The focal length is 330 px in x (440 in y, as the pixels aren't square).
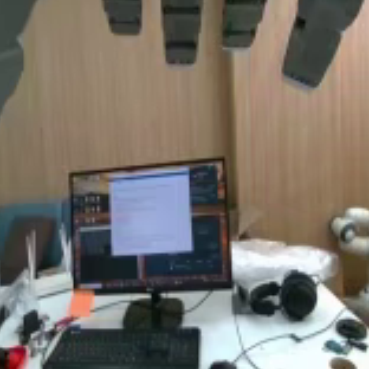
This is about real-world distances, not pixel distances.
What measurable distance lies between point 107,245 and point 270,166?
5.805ft

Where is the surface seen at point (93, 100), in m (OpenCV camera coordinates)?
(-0.754, -0.523, 2.612)

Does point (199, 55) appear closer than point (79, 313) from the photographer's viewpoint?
No

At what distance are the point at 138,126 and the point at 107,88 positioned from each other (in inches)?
13.60

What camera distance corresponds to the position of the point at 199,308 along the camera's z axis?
114.8 centimetres

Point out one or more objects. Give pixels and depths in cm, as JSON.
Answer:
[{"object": "black keyboard", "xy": [123, 349], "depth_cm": 95.3}, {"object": "monitor", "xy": [150, 226], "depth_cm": 108.5}]

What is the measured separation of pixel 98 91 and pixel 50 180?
693 mm

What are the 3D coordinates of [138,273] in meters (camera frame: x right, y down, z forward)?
(-0.155, 0.223, 1.087)

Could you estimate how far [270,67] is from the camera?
8.266 ft

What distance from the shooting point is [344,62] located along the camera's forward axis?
267.0 centimetres

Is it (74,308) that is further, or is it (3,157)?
(3,157)

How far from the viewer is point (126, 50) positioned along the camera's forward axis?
8.527 feet

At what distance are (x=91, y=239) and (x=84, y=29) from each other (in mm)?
1895

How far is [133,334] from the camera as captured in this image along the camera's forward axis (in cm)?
100.9

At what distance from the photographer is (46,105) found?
258.5 cm

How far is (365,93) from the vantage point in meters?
2.710

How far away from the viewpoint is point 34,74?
8.382 ft

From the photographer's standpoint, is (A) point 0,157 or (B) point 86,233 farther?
(A) point 0,157
